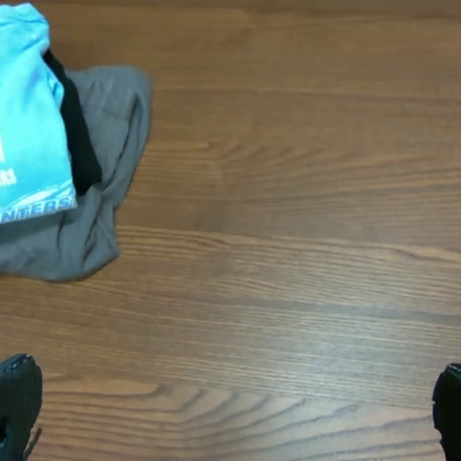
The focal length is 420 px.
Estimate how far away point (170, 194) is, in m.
0.480
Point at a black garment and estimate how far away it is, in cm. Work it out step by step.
Pixel: (87, 173)
Edges: (60, 62), (89, 186)
Apparent size = √((89 − 60)² + (186 − 62)²) = 127 px
Actual size ≈ 13.9 cm
Depth = focal length × actual size ÷ apparent size = 420 × 13.9 ÷ 127 = 46.0 cm
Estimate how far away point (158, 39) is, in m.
0.594
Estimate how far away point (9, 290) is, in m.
0.433
